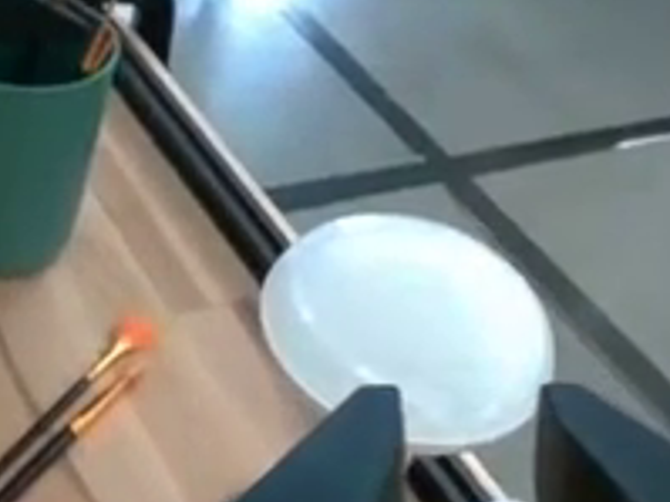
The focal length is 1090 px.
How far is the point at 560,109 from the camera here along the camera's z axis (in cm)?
256.4

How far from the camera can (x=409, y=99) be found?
245.7 centimetres

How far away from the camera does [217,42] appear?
2.480 m

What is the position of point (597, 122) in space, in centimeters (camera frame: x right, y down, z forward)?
(62.1, -30.1, 255.6)

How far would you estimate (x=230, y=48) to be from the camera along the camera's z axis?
2.464 metres

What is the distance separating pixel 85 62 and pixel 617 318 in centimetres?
165.7

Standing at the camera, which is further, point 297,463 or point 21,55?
point 21,55

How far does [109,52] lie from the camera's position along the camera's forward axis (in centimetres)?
50.4

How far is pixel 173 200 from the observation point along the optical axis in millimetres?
625

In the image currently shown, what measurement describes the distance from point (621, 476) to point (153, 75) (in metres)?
0.636

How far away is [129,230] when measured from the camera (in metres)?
0.596

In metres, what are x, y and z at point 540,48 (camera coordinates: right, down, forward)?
(0.529, -0.518, 2.789)

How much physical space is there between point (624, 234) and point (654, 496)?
7.330ft

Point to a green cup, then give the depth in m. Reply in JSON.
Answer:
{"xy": [11, 149], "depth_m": 0.487}

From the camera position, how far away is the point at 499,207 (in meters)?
2.202

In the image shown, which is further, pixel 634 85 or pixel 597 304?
pixel 634 85

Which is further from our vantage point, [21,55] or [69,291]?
[69,291]

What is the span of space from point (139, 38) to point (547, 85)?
200.8 cm
